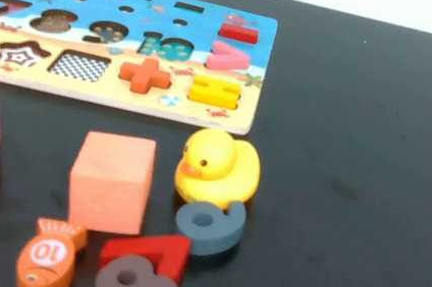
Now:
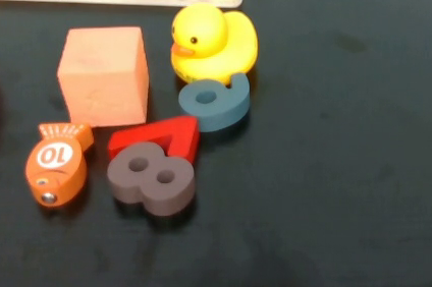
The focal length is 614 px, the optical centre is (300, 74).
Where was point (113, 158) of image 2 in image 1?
[104, 266]
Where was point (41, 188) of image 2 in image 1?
[28, 284]
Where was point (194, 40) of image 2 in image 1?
[204, 162]
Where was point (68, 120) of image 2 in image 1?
[66, 218]
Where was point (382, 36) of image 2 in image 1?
[375, 189]
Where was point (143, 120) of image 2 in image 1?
[136, 231]
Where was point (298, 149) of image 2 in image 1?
out of view
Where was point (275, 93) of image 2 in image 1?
[267, 227]
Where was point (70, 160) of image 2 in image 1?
[62, 260]
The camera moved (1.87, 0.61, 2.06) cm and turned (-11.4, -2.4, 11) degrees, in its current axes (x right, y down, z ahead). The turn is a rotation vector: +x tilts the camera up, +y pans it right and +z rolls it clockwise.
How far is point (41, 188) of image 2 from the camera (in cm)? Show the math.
Match in image 1: (28, 284)
Lens distortion: small
Corrected for the turn = (28, 284) rotated by (11.4, 2.4, -11) degrees = (102, 195)
Disparity in x = 102 − 41 = 61 px
Pixels from centre = 102 − 300 = -198 px
Depth = (focal length × move right − pixels from centre × move ahead) ÷ disparity = (614 × 1.87 − (-198) × 2.06) ÷ 61 = (1148.18 − (-407.88)) ÷ 61 = 1556.06 ÷ 61 = 25.5 cm
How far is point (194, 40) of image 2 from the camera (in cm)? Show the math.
Match in image 1: (204, 162)
Lens distortion: small
Corrected for the turn = (204, 162) rotated by (11.4, 2.4, -11) degrees = (238, 54)
Disparity in x = 238 − 194 = 44 px
Pixels from centre = 238 − 300 = -62 px
Depth = (focal length × move right − pixels from centre × move ahead) ÷ disparity = (614 × 1.87 − (-62) × 2.06) ÷ 44 = (1148.18 − (-127.72)) ÷ 44 = 1275.9 ÷ 44 = 29.0 cm
